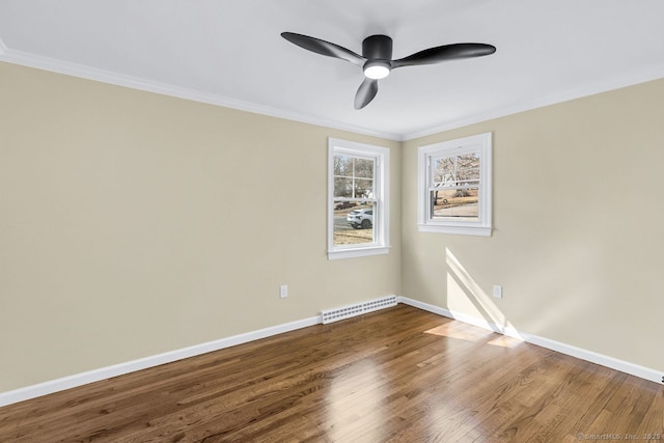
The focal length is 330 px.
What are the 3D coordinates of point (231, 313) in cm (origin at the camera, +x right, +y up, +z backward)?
(-98, -91, -321)

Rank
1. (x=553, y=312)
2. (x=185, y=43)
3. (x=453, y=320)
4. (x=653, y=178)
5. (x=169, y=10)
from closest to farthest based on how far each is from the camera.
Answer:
(x=169, y=10)
(x=185, y=43)
(x=653, y=178)
(x=553, y=312)
(x=453, y=320)

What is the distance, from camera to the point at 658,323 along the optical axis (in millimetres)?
2537

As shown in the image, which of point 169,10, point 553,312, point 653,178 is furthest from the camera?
point 553,312

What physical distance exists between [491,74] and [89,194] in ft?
10.8

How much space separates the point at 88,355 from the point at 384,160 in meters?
3.71

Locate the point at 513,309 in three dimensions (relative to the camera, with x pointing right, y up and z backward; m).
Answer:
(1.89, -0.92, -3.42)

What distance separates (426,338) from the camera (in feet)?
11.1

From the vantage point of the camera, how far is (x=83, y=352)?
2.51 meters

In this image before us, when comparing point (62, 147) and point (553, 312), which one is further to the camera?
point (553, 312)

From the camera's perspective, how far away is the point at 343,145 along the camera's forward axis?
4.01m

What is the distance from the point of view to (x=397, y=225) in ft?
15.2

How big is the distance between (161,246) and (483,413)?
277 centimetres

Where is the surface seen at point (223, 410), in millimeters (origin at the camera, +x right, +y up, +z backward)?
(-727, -1266, -2188)

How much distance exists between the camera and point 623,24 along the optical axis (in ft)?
6.26

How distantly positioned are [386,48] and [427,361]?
98.4 inches

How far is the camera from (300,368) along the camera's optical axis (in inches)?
108

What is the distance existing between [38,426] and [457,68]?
12.2ft

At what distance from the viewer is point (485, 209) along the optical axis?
3645mm

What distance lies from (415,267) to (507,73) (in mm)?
2624

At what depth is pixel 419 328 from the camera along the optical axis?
366cm

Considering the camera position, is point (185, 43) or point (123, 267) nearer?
point (185, 43)

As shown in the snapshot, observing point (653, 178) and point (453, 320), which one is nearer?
point (653, 178)
